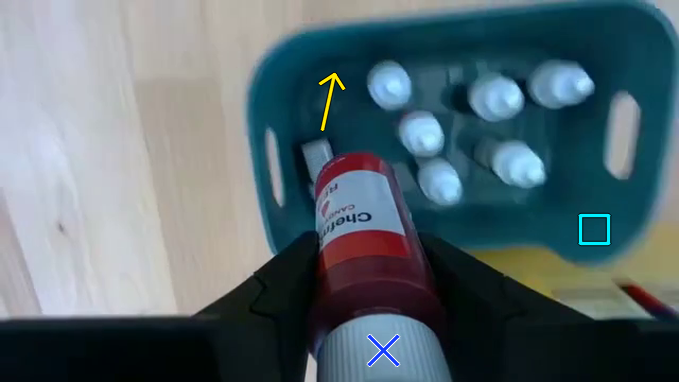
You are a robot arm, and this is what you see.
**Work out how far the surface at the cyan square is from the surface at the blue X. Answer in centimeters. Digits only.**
13.3

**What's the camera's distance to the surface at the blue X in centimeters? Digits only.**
6.2

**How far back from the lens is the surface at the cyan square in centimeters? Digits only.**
14.7

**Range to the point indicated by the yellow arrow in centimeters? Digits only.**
17.7

